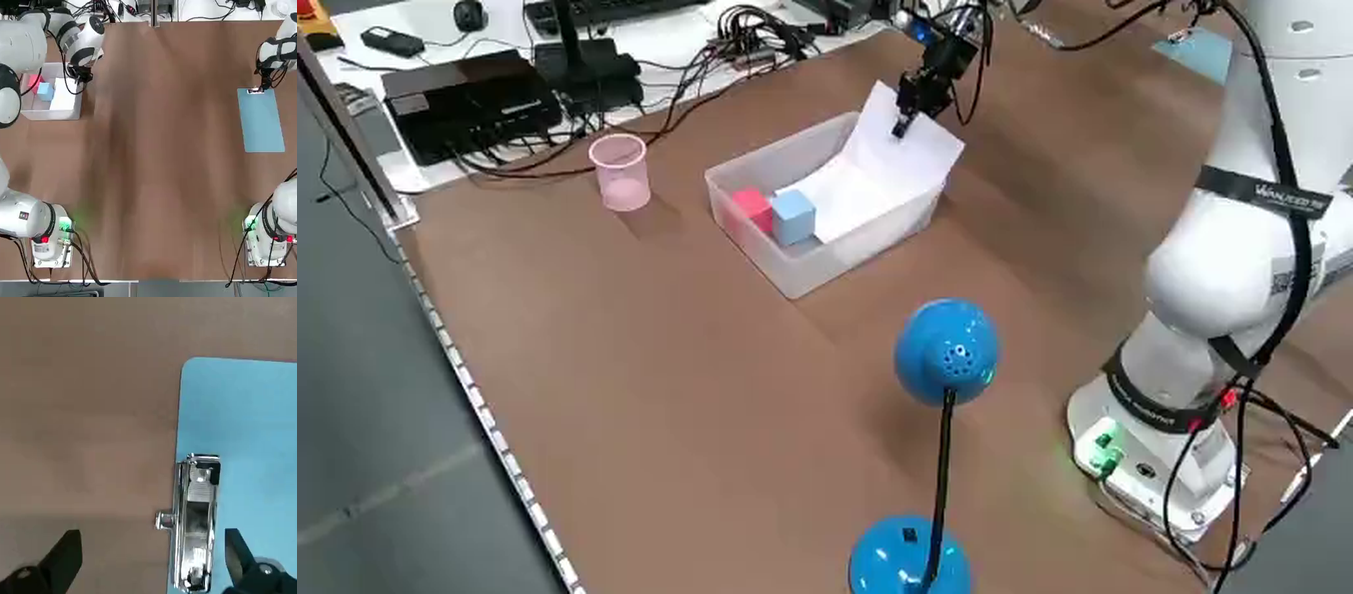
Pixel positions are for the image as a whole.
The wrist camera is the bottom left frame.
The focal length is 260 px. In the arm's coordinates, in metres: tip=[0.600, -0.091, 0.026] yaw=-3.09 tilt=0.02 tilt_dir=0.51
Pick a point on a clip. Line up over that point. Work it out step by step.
Clip: at (196, 520)
Going straight down, the gripper lands at: (157, 519)
Offset right in the image ≈ 0.026 m
Offset up in the image ≈ 0.000 m
Image right, in the arm's axes = (cos(yaw), sin(yaw)) = (cos(-3.09), sin(-3.09)) = (-0.999, -0.052)
Image up, in the arm's axes = (-sin(yaw), cos(yaw)) = (0.052, -0.999)
Move = offset right × image right + offset up × image up = 0.026 × (-0.999, -0.052) + 0.000 × (0.052, -0.999) = (-0.026, -0.001) m
Target = tip + move = (0.600, -0.091) + (-0.026, -0.001) = (0.574, -0.092) m
Distance to move = √((-0.026)² + (-0.001)²) = 0.026 m
Lined up to begin with (within 0.02 m)? 0.026 ≥ 0.02, so no
